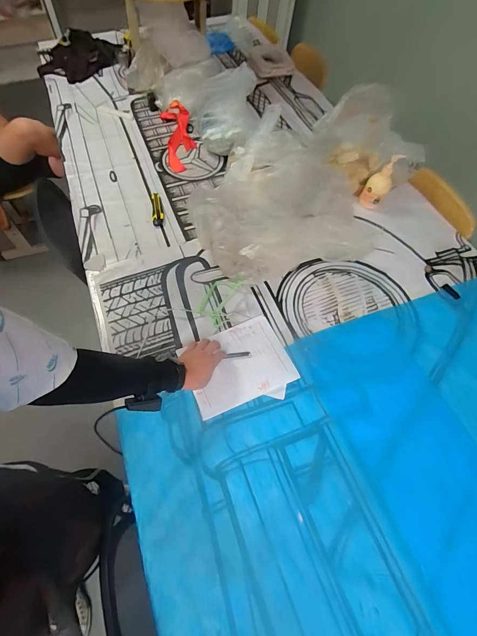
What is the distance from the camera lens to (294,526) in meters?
0.645

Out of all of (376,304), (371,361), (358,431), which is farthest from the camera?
(376,304)

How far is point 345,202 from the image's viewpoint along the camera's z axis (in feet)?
3.180

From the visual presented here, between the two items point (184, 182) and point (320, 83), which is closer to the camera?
point (184, 182)

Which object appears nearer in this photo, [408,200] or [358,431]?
[358,431]

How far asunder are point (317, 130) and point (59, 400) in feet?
3.921

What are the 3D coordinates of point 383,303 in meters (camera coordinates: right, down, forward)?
(0.414, -0.046, 0.944)

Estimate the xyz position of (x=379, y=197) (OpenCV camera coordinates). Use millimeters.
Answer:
(466, -412, 1077)

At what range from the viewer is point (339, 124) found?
42.51 inches

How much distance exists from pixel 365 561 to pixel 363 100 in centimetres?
129.1

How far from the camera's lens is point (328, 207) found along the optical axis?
97.0cm

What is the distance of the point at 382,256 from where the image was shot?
1.014m

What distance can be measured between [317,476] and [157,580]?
0.387 meters

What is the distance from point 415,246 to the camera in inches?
41.69

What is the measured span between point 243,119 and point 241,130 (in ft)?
0.138

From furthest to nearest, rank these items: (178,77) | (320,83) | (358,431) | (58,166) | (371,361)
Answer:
1. (320,83)
2. (58,166)
3. (178,77)
4. (371,361)
5. (358,431)

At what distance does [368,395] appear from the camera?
79.3cm

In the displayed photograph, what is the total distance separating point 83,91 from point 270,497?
1803 millimetres

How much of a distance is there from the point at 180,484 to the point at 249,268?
595 mm

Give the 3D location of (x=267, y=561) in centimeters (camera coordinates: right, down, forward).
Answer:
(4.9, 47.0, 61.2)

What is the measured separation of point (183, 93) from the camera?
1.251 metres

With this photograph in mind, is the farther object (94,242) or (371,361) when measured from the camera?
(94,242)

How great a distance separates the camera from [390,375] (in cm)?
82.3
